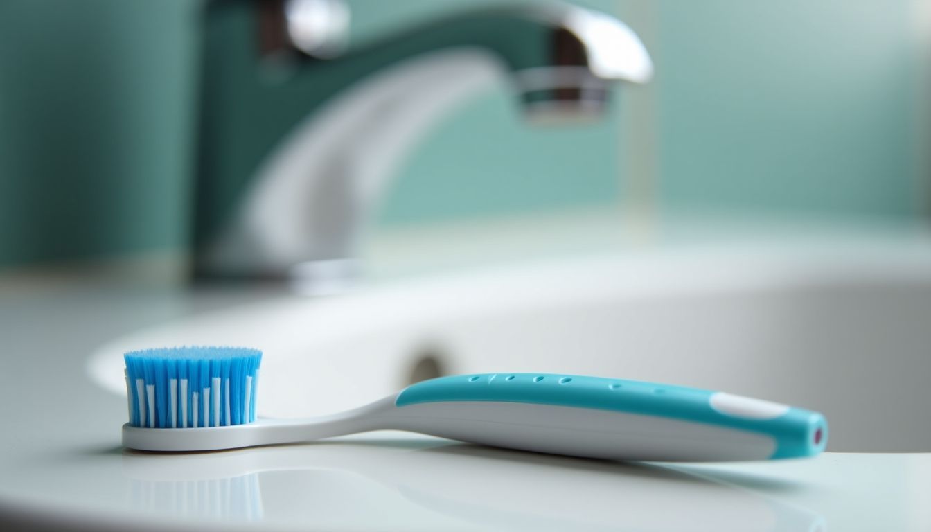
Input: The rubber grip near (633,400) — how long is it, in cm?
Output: 10.1 cm.
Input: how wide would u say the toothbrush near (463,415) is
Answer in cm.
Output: 1.5 cm.
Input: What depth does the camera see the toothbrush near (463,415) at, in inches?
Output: 17.0 in.
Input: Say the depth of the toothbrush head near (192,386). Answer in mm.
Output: 425 mm.
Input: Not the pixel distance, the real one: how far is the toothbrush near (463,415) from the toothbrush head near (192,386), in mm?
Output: 69 mm.
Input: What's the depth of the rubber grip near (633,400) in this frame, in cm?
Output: 40.3 cm.
